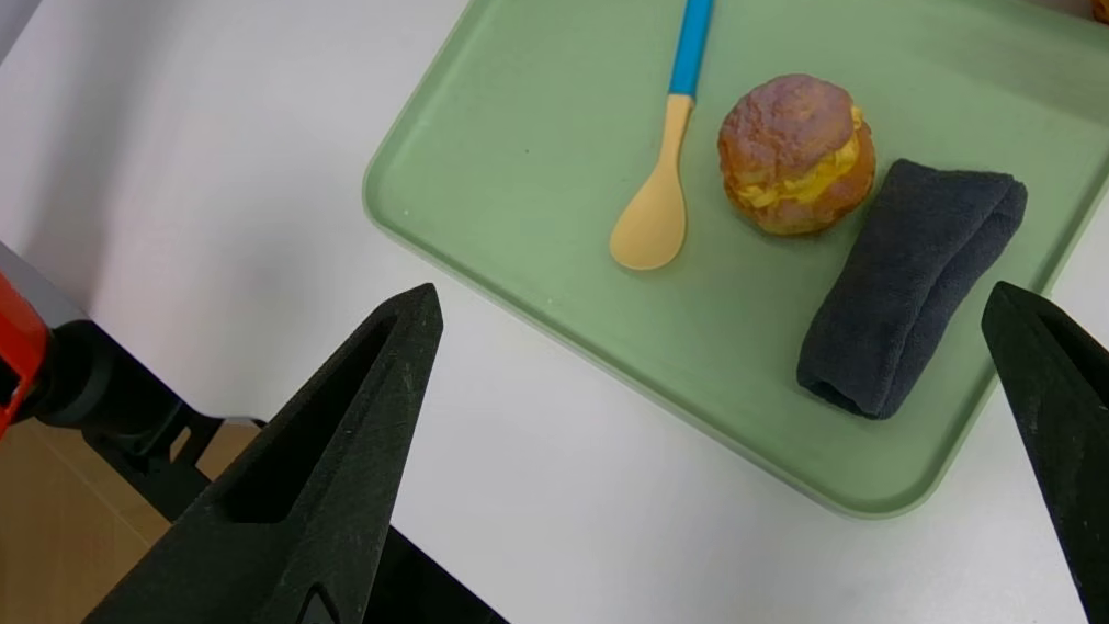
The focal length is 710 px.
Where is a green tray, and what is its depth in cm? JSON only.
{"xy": [996, 83], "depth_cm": 36.4}
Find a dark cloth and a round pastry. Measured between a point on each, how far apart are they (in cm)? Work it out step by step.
Dark cloth: at (942, 220), depth ≈ 31.1 cm
Round pastry: at (796, 133), depth ≈ 32.8 cm
Difference across the image ≈ 7.4 cm
Depth difference = 32.8 - 31.1 = 1.7 cm
Total distance = √(difference across the image² + depth difference²) = √(7.4² + 1.7²) = 7.6 cm
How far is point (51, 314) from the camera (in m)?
0.565
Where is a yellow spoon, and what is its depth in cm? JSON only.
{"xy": [649, 229], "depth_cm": 39.7}
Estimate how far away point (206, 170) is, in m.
0.513
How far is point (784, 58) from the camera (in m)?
0.400
